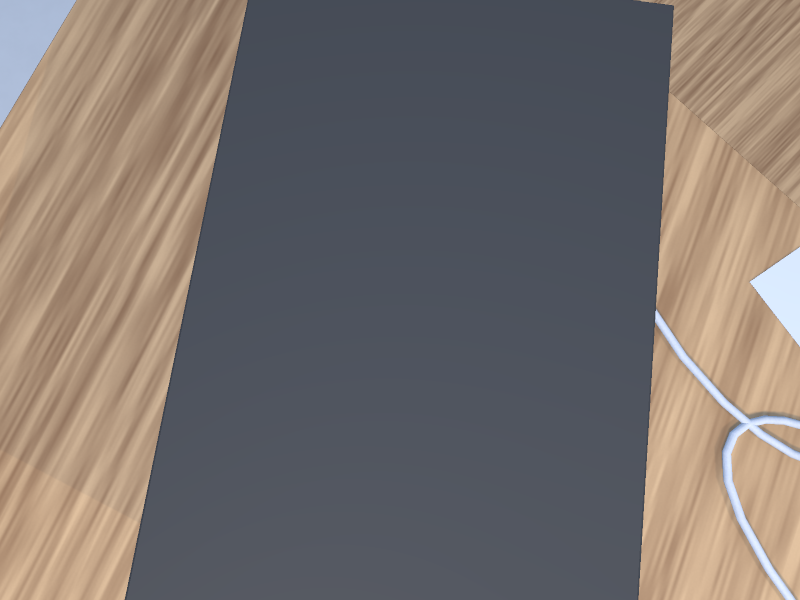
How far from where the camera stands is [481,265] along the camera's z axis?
17.6 cm

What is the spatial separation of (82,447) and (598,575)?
202mm

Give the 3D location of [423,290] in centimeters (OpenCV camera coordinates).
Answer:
(0.7, -0.3, 17.4)

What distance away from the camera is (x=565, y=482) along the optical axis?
0.165 m

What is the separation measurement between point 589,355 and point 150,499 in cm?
13.1

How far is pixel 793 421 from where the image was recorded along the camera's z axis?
0.242 metres

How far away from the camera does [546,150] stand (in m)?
0.183

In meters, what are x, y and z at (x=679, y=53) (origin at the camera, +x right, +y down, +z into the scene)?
(0.131, -0.115, 0.274)

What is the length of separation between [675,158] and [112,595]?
0.300 meters

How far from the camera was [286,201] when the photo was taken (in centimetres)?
17.9

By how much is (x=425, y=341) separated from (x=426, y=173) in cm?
5.2

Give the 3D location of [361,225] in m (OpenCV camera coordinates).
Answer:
(-0.012, -0.023, 0.178)

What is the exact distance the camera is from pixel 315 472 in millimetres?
165

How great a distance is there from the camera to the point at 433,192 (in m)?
0.180

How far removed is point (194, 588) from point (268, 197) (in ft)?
0.369

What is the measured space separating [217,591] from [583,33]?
0.658 feet

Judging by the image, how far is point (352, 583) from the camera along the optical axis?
16.0 centimetres

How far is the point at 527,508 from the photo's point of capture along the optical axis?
16.4 cm
